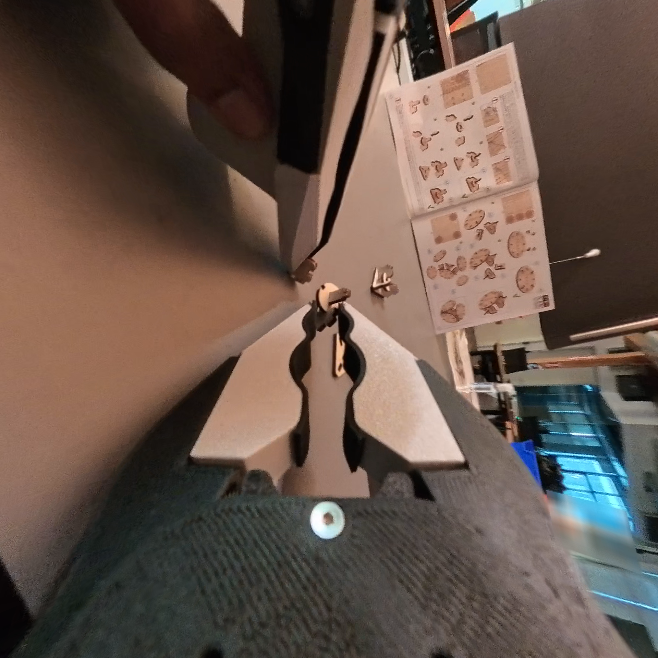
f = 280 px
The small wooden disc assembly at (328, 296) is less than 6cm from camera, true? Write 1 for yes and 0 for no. 0
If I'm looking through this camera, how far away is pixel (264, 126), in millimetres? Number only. 91
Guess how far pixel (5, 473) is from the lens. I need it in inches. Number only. 2.4
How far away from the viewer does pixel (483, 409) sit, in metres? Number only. 4.472
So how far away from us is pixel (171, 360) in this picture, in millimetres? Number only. 95
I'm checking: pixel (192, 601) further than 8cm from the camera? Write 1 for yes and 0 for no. 0
